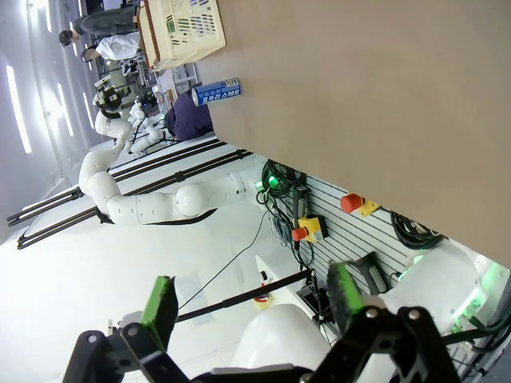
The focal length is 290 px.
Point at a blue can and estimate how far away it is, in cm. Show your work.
Location: (215, 92)
Opposite edges: (192, 98), (240, 85)
Size in the image = sqrt((240 - 192)^2 + (98 - 85)^2) = 50 px
Real size: about 14.0 cm
Depth = focal length * real size / size in the image = 290 * 14.0 / 50 = 81.2 cm
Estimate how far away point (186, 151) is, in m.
1.695
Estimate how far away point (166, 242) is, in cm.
173.5
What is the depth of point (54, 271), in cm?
148.6
